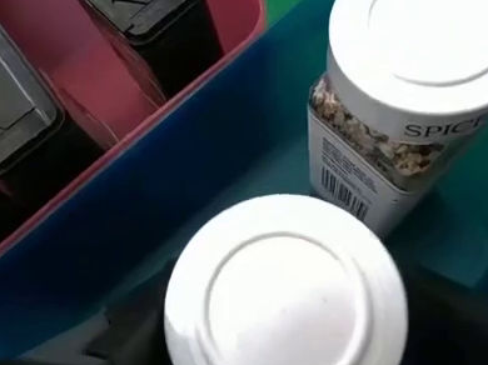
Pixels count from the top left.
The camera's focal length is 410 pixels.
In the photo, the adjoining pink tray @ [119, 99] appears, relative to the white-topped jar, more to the left.
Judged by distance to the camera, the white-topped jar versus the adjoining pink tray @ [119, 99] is closer.
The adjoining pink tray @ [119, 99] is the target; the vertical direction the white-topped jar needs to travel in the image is up.
